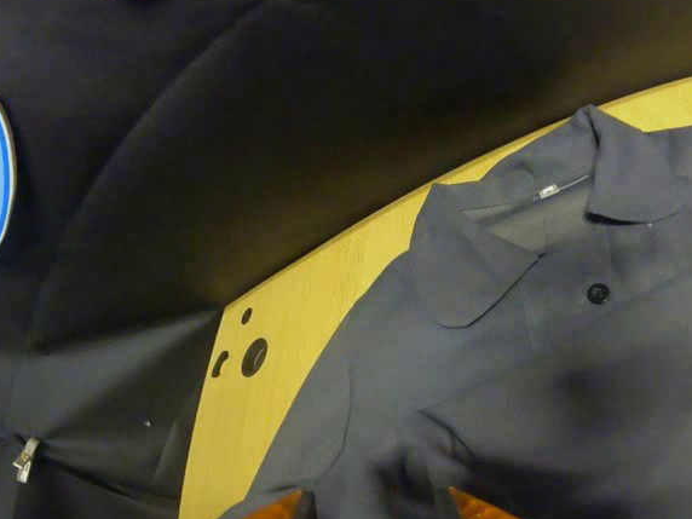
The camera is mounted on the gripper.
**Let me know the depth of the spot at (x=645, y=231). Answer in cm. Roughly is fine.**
20

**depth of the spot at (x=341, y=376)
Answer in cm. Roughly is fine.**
32

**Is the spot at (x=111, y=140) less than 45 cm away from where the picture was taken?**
Yes.

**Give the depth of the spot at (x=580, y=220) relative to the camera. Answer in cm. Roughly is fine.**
24

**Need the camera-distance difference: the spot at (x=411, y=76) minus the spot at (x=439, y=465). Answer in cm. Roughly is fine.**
6

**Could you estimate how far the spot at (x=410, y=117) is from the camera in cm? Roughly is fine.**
31

